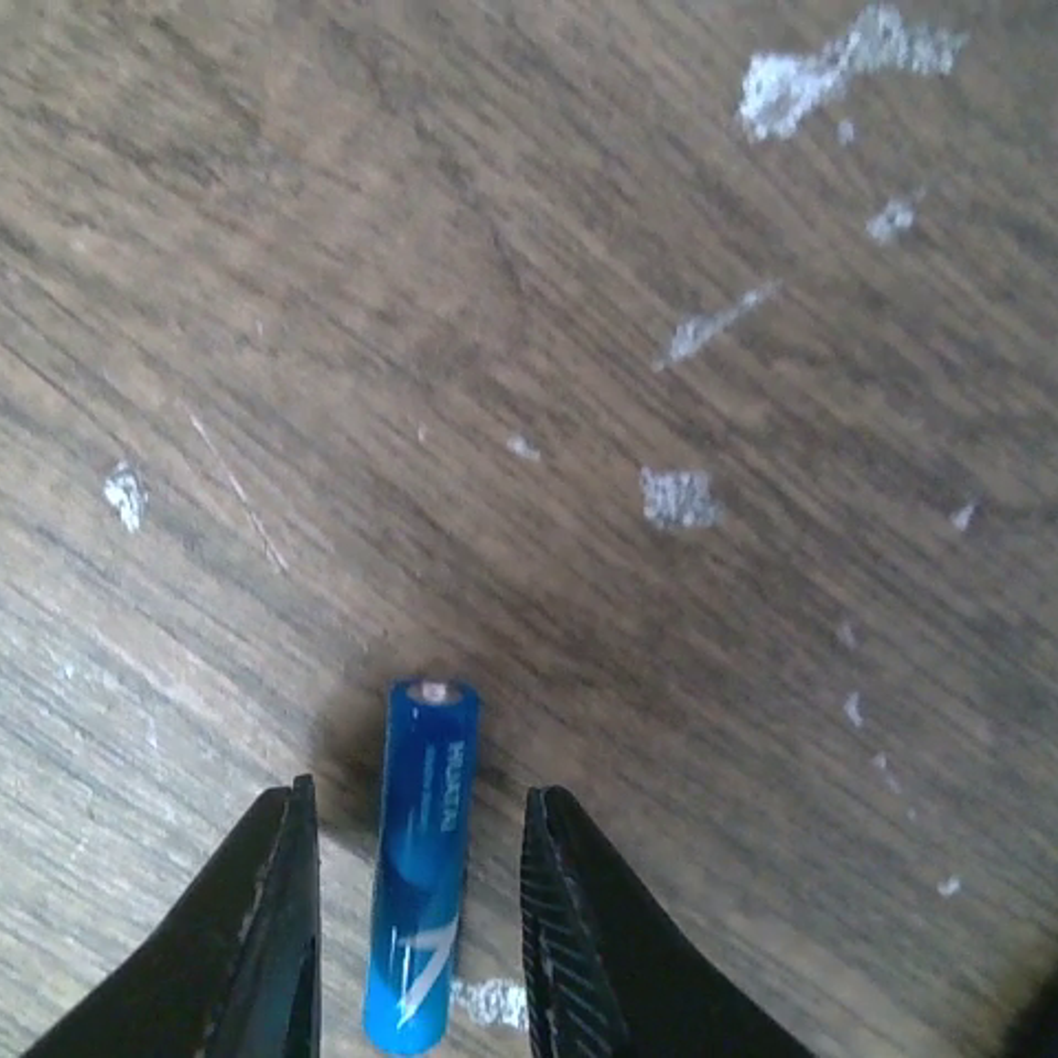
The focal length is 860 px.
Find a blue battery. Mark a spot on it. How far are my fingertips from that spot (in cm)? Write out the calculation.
Where the fingertips would meet: pixel (450, 839), depth ≈ 9.5 cm
Blue battery: pixel (424, 860), depth ≈ 9.6 cm
Forward = object depth − fingertip depth = 9.6 − 9.5 = 0.1 cm
Right of the fingertips ≈ -0.3 cm
Down from the fingertips ≈ 0.3 cm
Total distance = √(forward² + right² + down²) = √(0.1² + (-0.3)² + 0.3²) = 0.4 cm
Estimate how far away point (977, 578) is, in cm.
9.5
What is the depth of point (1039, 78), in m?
0.09
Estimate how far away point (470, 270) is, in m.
0.09
